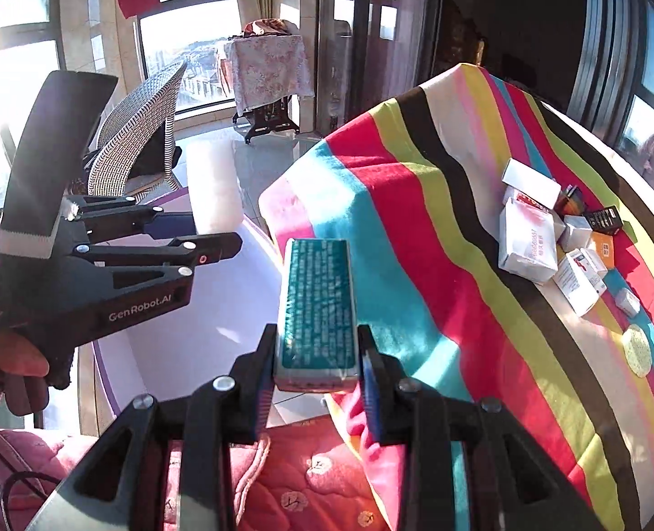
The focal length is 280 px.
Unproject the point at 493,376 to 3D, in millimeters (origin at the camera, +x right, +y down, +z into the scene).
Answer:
(135, 90, 184)

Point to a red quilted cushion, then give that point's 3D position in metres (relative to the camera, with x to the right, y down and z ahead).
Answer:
(304, 489), at (-0.015, 0.167, 0.158)

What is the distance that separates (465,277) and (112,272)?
27.5 cm

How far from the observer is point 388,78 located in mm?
1134

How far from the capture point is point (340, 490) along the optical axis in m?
0.159

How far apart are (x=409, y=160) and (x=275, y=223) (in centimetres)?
17.0

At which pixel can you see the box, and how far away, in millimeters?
(186, 339), 326 millimeters

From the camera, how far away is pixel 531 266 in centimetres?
23.5

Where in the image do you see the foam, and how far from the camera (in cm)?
[213, 185], 15.6 cm

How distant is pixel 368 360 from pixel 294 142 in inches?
72.64

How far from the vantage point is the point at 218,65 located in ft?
5.575

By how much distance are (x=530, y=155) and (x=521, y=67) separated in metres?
3.692

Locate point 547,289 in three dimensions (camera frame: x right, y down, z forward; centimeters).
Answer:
(25.3, 2.9, 24.5)

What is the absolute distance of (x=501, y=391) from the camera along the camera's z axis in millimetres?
175

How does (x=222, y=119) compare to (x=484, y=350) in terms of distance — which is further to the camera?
(x=222, y=119)

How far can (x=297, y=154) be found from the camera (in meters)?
1.601

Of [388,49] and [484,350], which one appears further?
[388,49]

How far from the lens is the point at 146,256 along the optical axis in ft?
0.380

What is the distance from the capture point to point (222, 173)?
159 millimetres

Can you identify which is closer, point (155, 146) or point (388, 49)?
point (155, 146)
